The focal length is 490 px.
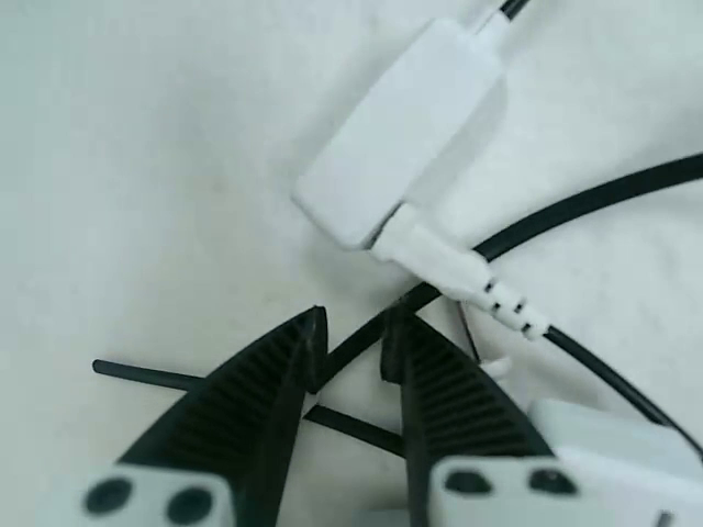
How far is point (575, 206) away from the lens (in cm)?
11.1

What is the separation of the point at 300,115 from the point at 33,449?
0.514ft

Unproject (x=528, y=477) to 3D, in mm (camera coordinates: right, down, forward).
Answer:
(25, 32, 75)

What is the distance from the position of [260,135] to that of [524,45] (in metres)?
0.071

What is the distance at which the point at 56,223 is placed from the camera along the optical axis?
16.7 centimetres

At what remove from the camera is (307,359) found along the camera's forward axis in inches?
4.61

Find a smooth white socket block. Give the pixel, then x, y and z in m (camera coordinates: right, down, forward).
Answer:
[401, 132], at (0.008, -0.027, 0.102)

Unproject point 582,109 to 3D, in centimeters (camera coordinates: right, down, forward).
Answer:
(4.9, -3.5, 11.1)

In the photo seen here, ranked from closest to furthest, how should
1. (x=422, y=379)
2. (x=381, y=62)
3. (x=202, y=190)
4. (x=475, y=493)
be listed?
(x=475, y=493) → (x=422, y=379) → (x=381, y=62) → (x=202, y=190)

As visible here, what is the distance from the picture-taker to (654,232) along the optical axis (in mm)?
109

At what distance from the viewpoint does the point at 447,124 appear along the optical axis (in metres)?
0.102

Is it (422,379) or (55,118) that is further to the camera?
(55,118)

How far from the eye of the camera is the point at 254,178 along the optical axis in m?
0.140

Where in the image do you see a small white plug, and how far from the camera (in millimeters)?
(439,262), 106 millimeters

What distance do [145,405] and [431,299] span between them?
0.332 feet

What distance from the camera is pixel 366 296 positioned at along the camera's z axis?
0.132 metres

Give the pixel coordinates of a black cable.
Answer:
(593, 202)

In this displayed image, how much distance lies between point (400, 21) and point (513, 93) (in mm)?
34

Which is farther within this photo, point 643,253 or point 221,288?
point 221,288

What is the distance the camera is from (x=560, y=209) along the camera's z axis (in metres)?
0.112
